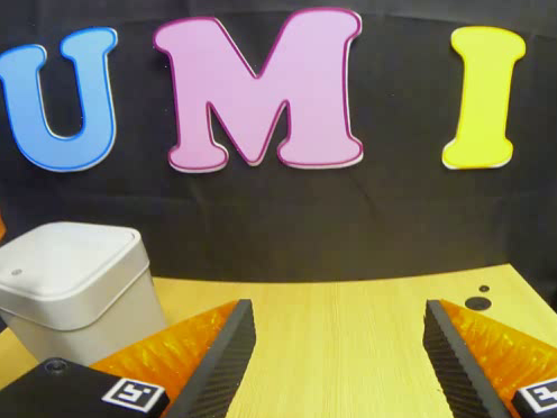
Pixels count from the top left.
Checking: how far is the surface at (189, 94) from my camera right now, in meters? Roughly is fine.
0.59 m.

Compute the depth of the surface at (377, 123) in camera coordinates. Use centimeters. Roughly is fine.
60 cm.

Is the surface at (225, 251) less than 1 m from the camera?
Yes.

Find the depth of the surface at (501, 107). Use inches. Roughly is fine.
22 in.

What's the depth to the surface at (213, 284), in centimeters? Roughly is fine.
80 cm.

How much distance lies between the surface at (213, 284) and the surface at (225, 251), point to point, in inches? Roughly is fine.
4 in.

